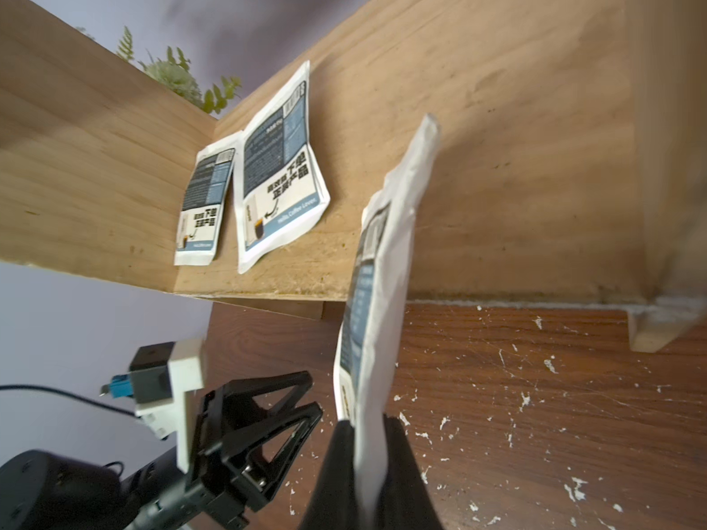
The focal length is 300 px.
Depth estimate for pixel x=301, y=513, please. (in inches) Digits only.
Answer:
15.7
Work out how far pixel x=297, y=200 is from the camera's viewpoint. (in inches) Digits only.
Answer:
7.5
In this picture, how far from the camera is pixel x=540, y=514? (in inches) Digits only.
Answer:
9.9
